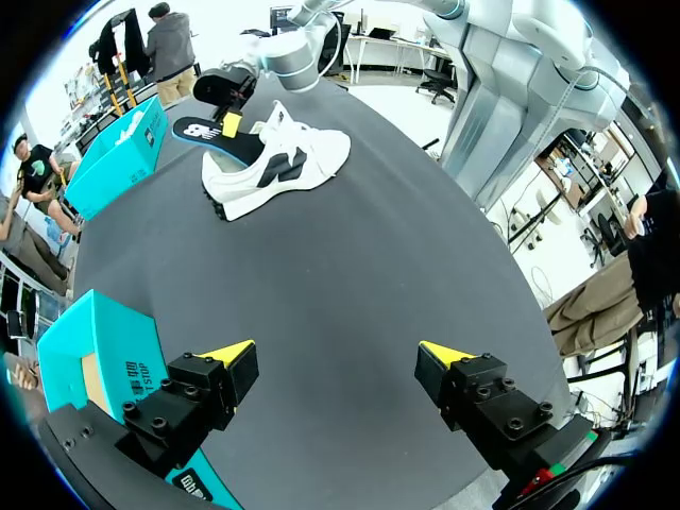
In this picture, how far from the camera is pixel column 270, row 281 (cm)?
31.4 cm.

am i right that pixel column 527, row 257 is further from camera than pixel column 213, row 86
Yes.

How far back from the lens is pixel column 430, row 116 (cm)?
208.7 cm.

depth of pixel column 224, row 193
Report lengths in cm.
32.0 cm.

In terms of distance from the camera, does pixel column 502, row 217 exceed pixel column 268, row 446?
Yes.

Compute the norm of the vector from pixel column 527, row 257 to pixel column 213, row 86. Report lengths in cm.
199.9 cm.

